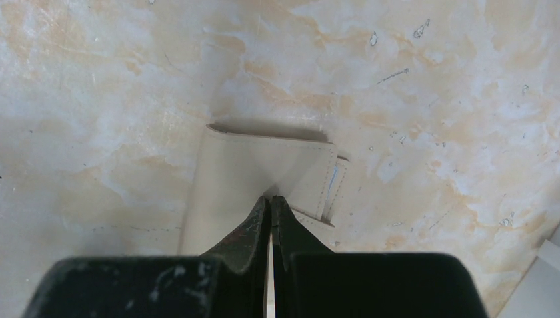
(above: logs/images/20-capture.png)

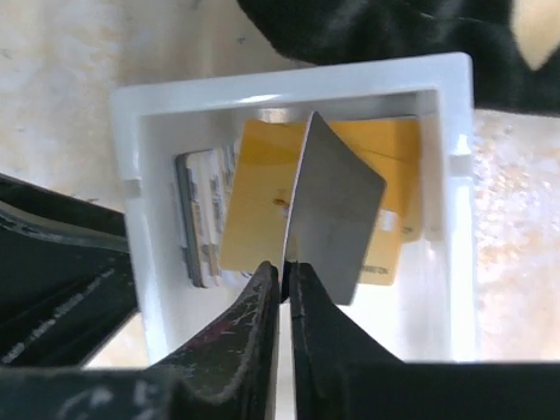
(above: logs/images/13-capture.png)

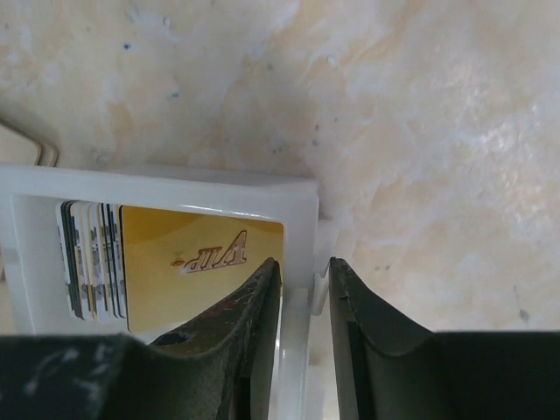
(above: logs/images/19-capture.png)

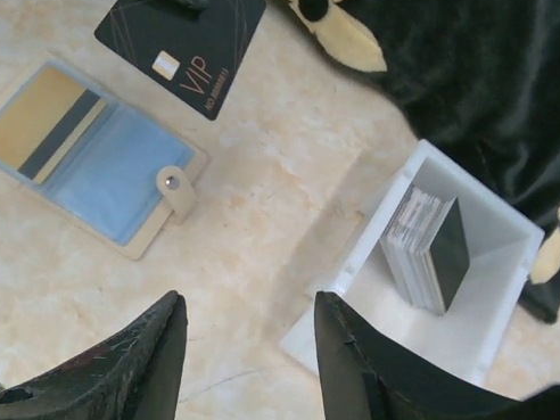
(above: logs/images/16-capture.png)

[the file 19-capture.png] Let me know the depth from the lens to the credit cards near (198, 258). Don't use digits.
nineteen centimetres
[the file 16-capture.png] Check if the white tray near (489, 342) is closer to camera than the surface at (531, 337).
yep
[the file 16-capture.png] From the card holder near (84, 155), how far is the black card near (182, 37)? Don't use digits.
twenty-one centimetres
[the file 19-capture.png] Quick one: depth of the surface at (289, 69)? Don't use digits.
eighteen centimetres
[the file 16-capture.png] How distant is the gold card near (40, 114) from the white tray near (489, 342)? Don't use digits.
thirty-seven centimetres
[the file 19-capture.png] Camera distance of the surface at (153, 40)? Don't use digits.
twenty centimetres
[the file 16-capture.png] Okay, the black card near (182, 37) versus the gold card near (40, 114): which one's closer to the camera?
the black card
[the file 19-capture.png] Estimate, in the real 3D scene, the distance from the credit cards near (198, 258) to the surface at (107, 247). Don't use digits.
four centimetres
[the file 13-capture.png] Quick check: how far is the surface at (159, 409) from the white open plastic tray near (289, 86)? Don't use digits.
fifteen centimetres
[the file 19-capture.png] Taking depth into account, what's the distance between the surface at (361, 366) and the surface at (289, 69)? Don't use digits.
fifteen centimetres
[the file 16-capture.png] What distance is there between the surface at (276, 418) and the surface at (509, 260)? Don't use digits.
twenty-one centimetres
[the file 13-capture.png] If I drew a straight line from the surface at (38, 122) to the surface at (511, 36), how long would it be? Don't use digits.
twenty-three centimetres
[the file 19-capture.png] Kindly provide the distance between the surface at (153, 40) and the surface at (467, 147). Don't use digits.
sixteen centimetres
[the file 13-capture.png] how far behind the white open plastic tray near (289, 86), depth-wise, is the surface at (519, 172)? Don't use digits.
seven centimetres
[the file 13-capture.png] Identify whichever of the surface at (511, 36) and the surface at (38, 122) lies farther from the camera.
the surface at (38, 122)
